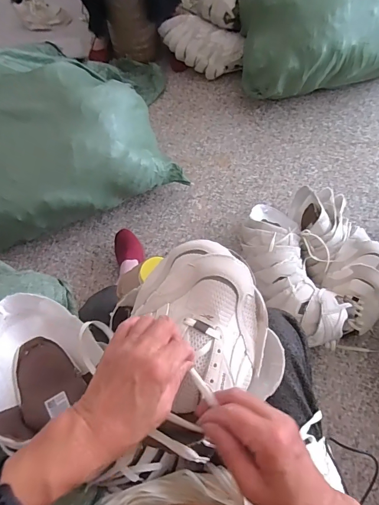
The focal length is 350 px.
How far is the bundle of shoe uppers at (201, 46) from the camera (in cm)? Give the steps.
Edge pixels: (158, 30), (241, 64)
Physical span ≈ 35.6 cm
Span in the image = sqrt((241 - 158)^2 + (64 - 30)^2) = 90 px
Distance = focal length * physical span / span in the image = 350 * 35.6 / 90 = 138.4 cm
